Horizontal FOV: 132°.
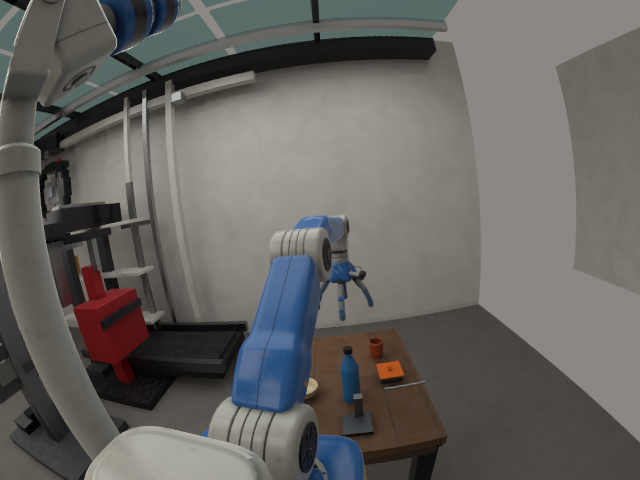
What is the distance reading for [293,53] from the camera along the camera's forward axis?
95.86 inches

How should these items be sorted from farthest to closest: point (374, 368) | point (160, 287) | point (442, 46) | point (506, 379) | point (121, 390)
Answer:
1. point (160, 287)
2. point (442, 46)
3. point (121, 390)
4. point (506, 379)
5. point (374, 368)

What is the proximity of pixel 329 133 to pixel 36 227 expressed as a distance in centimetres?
292.9

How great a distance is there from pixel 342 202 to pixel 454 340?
1.86m

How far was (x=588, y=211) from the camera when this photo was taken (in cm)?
293.6

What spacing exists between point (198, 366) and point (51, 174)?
148.39 inches

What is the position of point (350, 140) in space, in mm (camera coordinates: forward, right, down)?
(2838, 326, -1064)

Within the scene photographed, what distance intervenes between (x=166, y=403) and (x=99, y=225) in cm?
195.5

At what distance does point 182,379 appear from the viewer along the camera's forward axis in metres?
2.25

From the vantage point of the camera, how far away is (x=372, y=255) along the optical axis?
303.5cm

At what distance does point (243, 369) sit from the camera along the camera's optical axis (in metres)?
0.31

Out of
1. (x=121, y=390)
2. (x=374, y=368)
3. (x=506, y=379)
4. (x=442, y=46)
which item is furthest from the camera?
(x=442, y=46)

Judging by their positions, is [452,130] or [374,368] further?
[452,130]

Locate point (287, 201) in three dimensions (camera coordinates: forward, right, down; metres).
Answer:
(2.960, -0.349, -0.414)

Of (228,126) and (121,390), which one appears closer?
(121,390)

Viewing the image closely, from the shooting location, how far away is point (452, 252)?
9.871 feet

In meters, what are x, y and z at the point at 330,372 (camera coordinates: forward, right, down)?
(1.128, 0.046, 0.581)

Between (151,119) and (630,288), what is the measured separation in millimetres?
6853

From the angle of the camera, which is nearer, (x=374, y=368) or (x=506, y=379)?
(x=374, y=368)

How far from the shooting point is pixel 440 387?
1834 mm

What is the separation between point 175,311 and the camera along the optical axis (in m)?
2.93

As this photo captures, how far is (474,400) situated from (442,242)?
1836mm

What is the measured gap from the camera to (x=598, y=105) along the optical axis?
2235 millimetres
